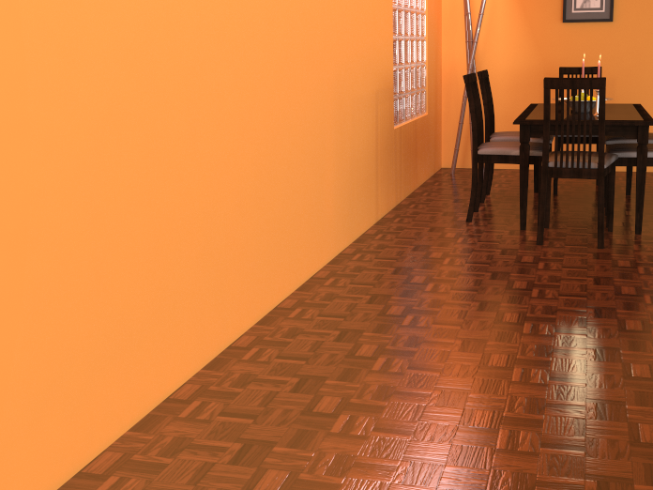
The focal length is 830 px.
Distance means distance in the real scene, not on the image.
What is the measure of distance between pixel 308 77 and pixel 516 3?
3.30m

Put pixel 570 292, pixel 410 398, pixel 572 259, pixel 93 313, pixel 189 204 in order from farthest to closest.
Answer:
pixel 572 259 → pixel 570 292 → pixel 189 204 → pixel 410 398 → pixel 93 313

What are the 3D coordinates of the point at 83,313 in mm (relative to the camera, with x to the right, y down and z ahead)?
(-558, 158, 1965)

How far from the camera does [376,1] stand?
4386 millimetres

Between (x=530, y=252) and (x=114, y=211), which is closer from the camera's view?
(x=114, y=211)

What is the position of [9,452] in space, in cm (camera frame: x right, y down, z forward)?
(-64, 42, 175)

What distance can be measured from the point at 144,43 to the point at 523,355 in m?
1.45

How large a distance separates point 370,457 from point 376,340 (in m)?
0.80

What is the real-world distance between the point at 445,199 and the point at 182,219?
9.97ft

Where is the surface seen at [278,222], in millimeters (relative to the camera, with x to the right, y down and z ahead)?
(-180, -87, 3139)

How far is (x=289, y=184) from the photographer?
3.23 m

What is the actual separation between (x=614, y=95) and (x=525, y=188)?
2274mm

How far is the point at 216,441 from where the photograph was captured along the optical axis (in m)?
2.10

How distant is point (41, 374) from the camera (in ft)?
6.01

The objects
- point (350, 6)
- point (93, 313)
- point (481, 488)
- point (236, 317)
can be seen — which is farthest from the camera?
point (350, 6)

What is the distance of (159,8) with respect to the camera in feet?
7.28

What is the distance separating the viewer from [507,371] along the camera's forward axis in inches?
96.7

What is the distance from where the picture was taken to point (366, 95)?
4270 mm

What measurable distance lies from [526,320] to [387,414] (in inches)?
35.3

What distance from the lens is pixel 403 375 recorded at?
246cm

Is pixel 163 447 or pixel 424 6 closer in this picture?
pixel 163 447

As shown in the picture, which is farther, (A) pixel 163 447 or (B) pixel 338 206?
(B) pixel 338 206

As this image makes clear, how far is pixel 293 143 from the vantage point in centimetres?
325
